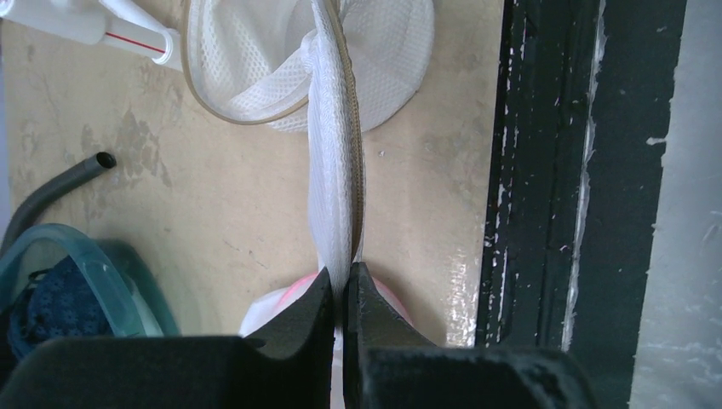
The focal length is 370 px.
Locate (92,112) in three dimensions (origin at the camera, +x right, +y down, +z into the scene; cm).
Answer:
(-36.2, -12.5, 47.7)

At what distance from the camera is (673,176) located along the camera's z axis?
258 millimetres

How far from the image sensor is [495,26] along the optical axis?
0.299m

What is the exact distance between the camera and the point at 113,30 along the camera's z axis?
12.06 inches

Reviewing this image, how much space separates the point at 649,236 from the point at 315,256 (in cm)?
28.3

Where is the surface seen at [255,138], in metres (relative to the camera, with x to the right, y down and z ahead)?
(-0.118, -0.074, 0.389)

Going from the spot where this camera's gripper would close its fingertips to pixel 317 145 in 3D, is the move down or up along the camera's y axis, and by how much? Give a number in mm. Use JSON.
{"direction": "up", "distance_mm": 45}

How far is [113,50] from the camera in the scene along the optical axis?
45.4 cm

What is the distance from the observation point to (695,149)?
253 millimetres

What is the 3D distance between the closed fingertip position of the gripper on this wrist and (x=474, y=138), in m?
0.209

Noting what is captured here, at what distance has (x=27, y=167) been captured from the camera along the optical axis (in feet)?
1.757

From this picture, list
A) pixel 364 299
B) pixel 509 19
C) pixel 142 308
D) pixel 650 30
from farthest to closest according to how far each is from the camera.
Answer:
pixel 142 308
pixel 509 19
pixel 650 30
pixel 364 299

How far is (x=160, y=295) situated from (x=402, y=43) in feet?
1.342

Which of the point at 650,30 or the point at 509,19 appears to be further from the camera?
the point at 509,19

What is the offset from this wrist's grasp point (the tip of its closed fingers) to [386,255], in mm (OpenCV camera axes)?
(27, 20, 199)

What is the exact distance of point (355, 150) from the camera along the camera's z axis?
0.112 m

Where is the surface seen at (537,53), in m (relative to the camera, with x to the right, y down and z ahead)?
(0.135, -0.122, 0.286)

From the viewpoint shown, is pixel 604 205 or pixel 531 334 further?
pixel 531 334

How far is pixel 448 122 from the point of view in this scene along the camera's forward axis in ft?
1.045

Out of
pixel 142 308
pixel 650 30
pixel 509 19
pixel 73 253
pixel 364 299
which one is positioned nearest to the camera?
pixel 364 299

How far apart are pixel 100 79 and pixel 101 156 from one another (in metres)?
0.101

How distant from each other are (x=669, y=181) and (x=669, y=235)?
0.129 ft

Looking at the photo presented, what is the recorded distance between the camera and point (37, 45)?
50.4cm

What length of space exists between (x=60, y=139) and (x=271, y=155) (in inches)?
13.77

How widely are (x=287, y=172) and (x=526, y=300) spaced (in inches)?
10.03

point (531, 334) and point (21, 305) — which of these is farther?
point (21, 305)

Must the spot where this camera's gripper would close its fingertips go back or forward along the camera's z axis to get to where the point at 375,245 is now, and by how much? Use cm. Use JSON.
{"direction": "forward", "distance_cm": 20.2}
